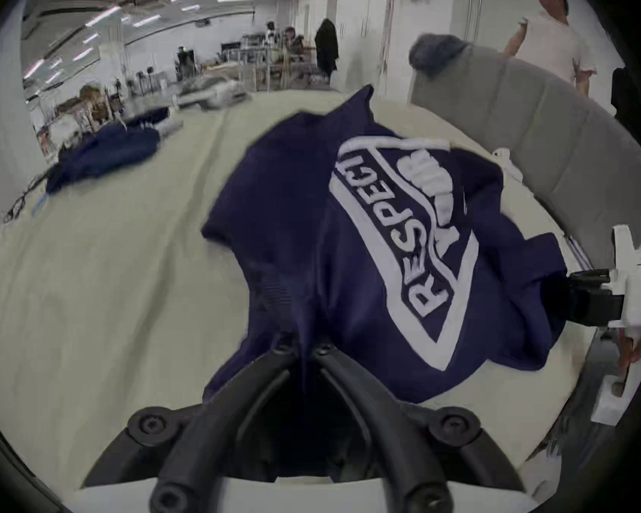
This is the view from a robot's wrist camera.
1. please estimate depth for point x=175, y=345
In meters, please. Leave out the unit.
0.134
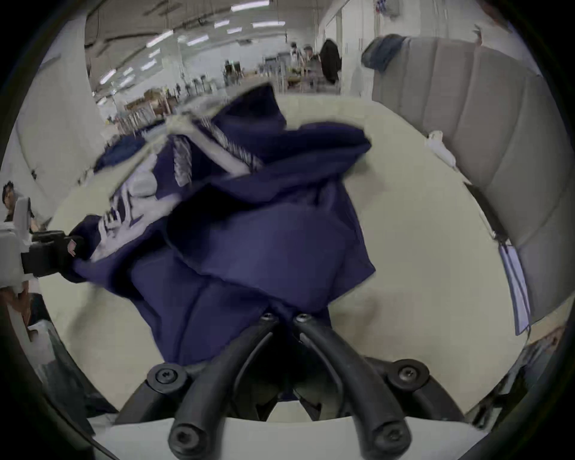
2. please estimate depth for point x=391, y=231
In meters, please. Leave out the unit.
0.171
